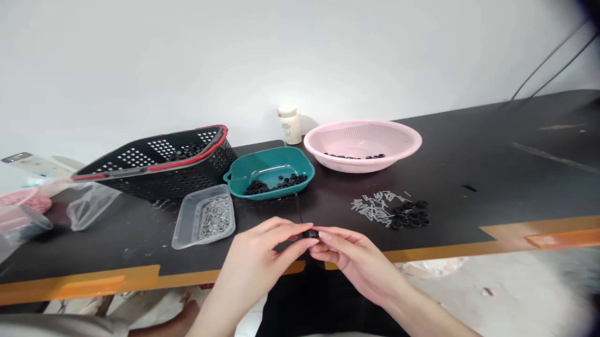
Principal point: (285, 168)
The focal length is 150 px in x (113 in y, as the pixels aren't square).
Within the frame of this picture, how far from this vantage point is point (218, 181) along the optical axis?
42.0cm

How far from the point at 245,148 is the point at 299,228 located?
66.3 centimetres

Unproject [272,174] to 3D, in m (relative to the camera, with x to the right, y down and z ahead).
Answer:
(-0.041, 0.024, 0.473)

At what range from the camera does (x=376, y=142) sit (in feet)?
1.46

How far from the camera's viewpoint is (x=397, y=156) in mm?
320

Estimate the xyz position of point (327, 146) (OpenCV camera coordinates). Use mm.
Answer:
(143, -99, 507)

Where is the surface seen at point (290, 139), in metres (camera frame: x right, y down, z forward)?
(0.022, -0.153, 0.596)

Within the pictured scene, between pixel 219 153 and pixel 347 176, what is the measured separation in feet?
1.27

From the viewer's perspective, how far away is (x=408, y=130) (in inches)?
15.72

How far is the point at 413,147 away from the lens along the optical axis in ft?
1.10

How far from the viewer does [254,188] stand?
414 millimetres

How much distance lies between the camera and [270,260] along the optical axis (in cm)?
15.7

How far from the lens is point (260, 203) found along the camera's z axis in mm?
399

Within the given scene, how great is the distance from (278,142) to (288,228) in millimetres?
577

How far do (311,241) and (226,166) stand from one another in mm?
351

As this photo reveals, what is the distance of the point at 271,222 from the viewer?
185 mm

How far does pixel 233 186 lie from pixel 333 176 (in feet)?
0.98
